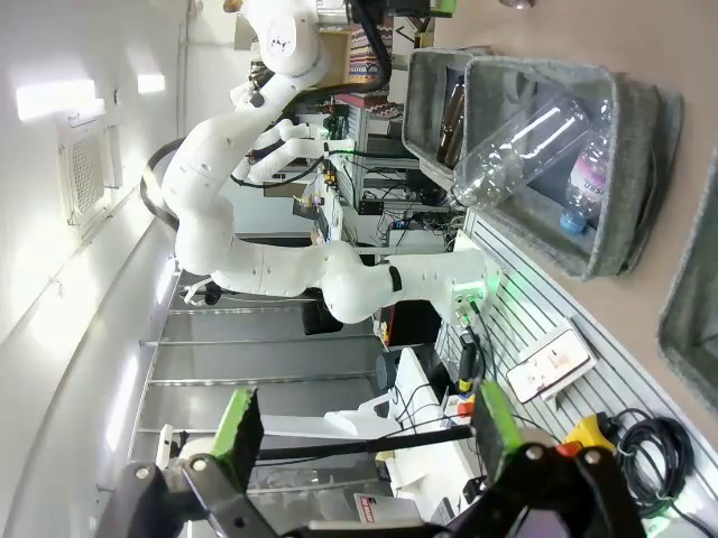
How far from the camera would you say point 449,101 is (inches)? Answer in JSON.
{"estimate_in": 28.5}
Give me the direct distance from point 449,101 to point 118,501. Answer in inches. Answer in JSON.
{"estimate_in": 31.3}
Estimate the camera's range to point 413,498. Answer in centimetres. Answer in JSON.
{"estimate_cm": 110.2}
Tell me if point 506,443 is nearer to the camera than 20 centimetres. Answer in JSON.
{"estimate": true}
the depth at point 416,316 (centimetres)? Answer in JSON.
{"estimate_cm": 227.5}
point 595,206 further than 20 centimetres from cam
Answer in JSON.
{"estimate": true}
